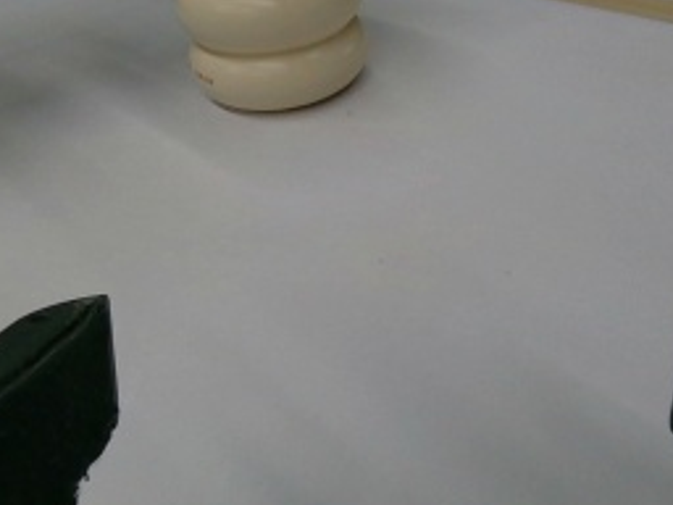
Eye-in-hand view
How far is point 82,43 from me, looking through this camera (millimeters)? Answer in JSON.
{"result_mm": 424}

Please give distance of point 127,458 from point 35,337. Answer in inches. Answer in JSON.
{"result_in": 4.7}

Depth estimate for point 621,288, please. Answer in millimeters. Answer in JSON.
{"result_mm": 206}

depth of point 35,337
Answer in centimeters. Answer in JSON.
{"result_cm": 7.4}

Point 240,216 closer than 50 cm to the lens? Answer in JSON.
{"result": true}

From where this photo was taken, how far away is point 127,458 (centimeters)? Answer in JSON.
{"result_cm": 17.6}

